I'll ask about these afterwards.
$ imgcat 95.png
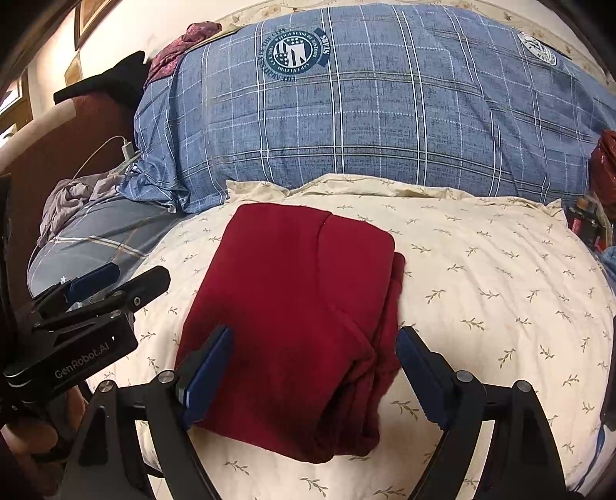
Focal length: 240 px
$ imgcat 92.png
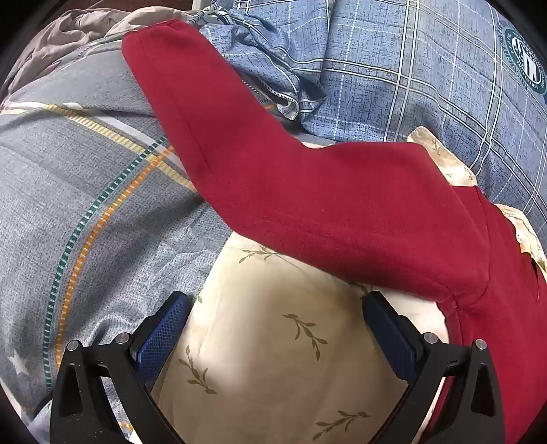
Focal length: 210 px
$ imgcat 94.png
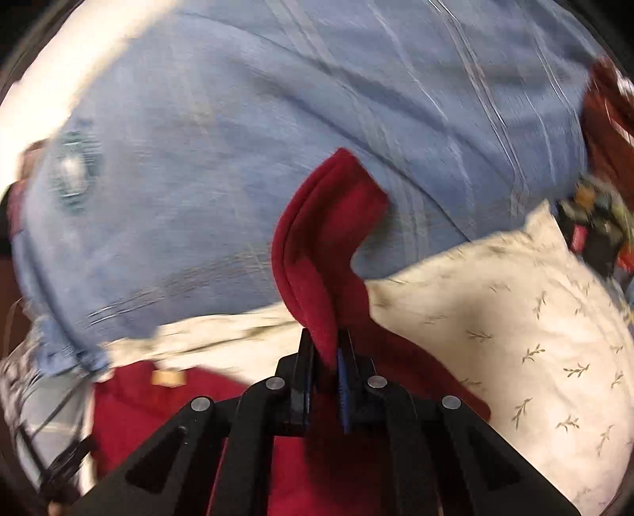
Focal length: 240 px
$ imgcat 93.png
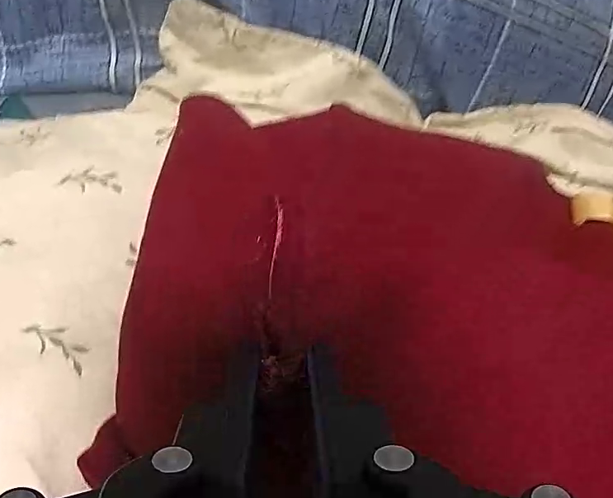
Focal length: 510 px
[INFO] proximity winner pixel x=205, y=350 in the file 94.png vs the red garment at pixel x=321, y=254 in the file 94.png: The red garment at pixel x=321, y=254 in the file 94.png.
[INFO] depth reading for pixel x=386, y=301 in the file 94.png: 229 millimetres.
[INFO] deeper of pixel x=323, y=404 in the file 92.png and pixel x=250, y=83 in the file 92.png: Pixel x=250, y=83 in the file 92.png.
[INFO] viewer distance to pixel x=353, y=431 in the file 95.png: 132 millimetres.
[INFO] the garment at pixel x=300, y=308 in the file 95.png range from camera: 196 millimetres.
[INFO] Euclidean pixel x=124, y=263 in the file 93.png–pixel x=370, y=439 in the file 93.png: 127 millimetres.
